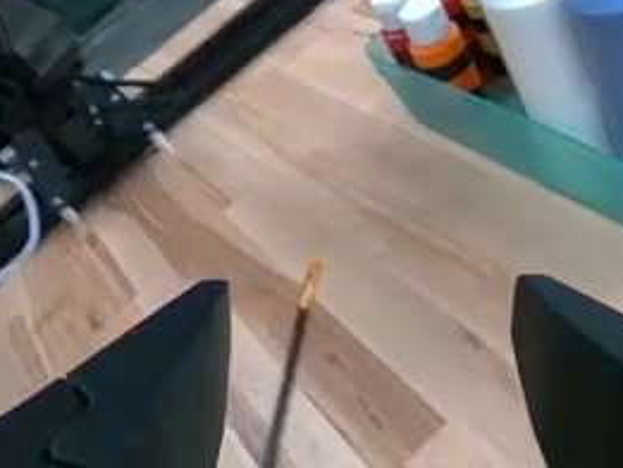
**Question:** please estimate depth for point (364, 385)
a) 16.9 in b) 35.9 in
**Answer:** a)

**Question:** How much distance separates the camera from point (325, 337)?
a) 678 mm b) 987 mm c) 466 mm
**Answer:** c)

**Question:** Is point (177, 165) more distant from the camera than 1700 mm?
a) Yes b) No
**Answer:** b)

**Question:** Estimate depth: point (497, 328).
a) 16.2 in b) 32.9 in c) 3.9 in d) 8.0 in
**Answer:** a)

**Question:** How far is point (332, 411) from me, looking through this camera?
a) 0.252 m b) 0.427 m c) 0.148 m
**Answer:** b)

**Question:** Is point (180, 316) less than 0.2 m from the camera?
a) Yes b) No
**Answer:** a)

